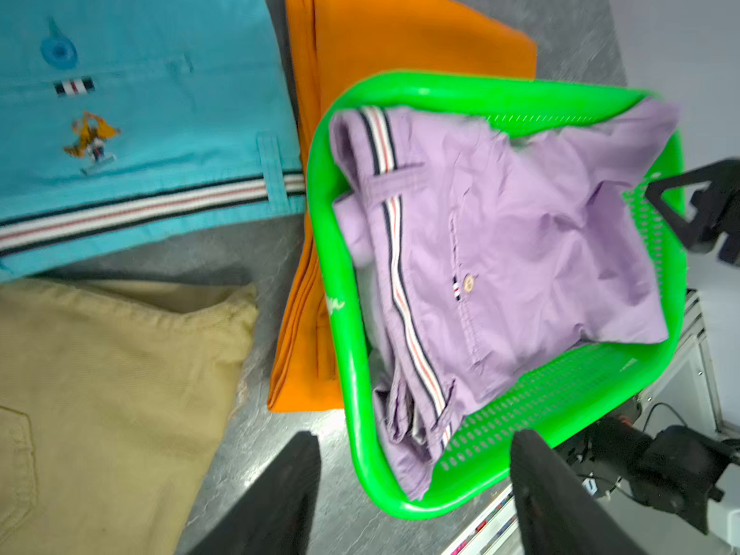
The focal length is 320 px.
Seen from the gripper's frame, the fingertips reach the turquoise pants at <122, 107> by moving 7.2 inches left, 3.2 inches up and 6.5 inches forward.
